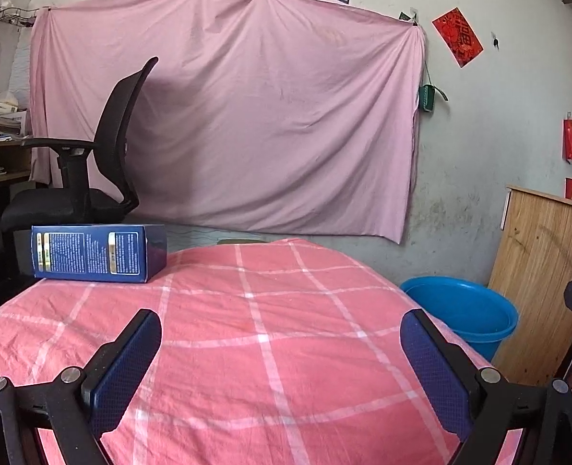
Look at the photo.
For this image, determine the depth of the black office chair at [77, 181]. In centimetres, please. -> 62.5 cm
For this image, determine the depth of the pink sheet at [228, 112]. In centimetres, please. -> 112.5 cm
For this image, determine the depth of the dark blue cardboard box at [100, 252]. In centimetres, please. -> 32.1 cm
For this image, determine the depth of pixel [161, 293]. In centimetres, please. -> 32.6 cm
For this image, determine the depth of pixel [383, 107]. In centimetres, please. -> 122.2 cm
For this image, determine the depth of pixel [287, 14]. In centimetres, please. -> 104.9 cm
